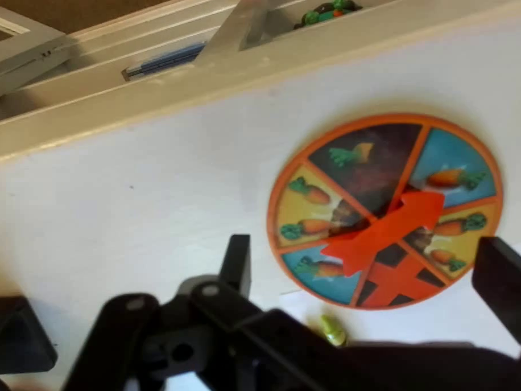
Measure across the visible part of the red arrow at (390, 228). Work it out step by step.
Actual size ≈ 5.0 cm
Edge pixels: (341, 260), (443, 195)
Apparent size = √((443 − 341)² + (260 − 195)²) = 121 px
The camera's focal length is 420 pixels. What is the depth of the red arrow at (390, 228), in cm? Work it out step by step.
Distance from the camera = focal length × actual size ÷ apparent size = 420 × 5.0 ÷ 121 = 17.4 cm
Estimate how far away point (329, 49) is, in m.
0.150
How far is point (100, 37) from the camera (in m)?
1.099
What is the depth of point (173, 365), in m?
0.113
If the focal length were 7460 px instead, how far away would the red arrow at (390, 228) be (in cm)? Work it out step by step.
Distance from the camera = focal length × actual size ÷ apparent size = 7460 × 5.0 ÷ 121 = 308.3 cm
